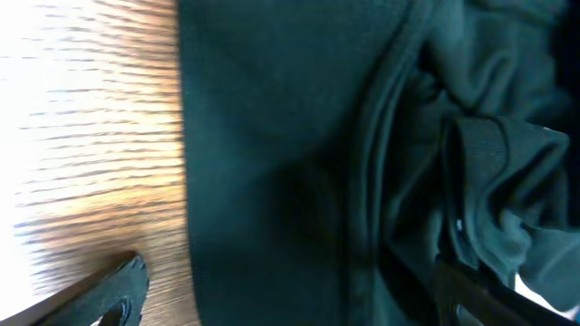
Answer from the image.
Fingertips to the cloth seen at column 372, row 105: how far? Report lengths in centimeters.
6.4 cm, roughly.
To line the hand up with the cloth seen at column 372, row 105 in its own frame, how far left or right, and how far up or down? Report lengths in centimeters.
Move the gripper 3.1 cm right and 4.4 cm up.
